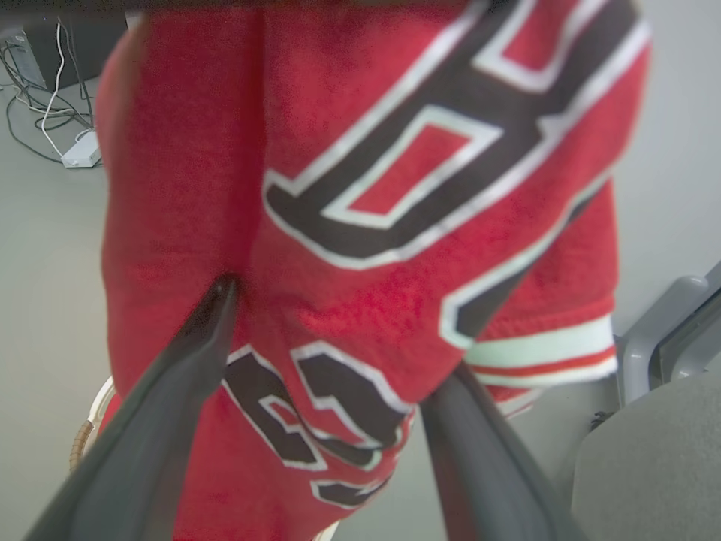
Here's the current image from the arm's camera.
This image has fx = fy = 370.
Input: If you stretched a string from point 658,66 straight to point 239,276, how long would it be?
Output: It comes to 56.4 cm.
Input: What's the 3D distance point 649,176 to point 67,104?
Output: Approximately 177.5 cm.
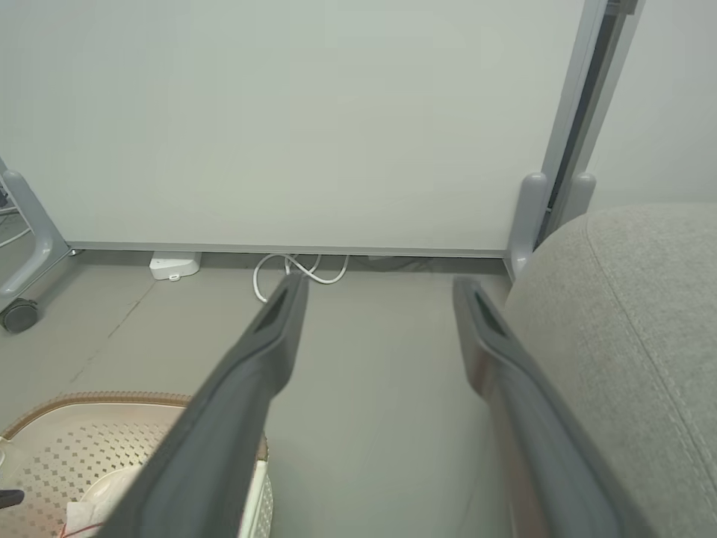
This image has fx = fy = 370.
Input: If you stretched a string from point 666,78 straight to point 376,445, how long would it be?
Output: It comes to 65.4 cm.
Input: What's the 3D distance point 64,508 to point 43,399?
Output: Approximately 23.0 cm.
